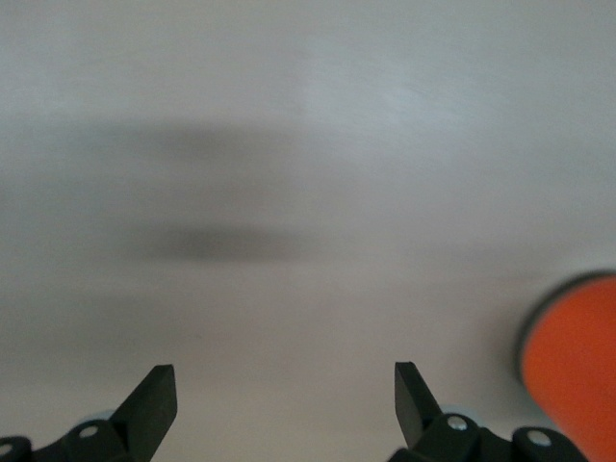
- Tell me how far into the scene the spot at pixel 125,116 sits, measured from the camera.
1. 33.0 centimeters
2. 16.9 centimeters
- 1.
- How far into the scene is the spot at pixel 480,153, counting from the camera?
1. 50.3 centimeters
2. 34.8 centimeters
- 2.
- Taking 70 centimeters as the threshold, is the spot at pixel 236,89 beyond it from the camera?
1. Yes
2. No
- 2.
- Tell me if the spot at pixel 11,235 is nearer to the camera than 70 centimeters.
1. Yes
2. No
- 1.
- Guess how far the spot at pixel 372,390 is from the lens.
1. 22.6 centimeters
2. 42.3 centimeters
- 2.
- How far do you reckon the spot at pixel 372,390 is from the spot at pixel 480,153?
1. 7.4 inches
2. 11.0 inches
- 2.
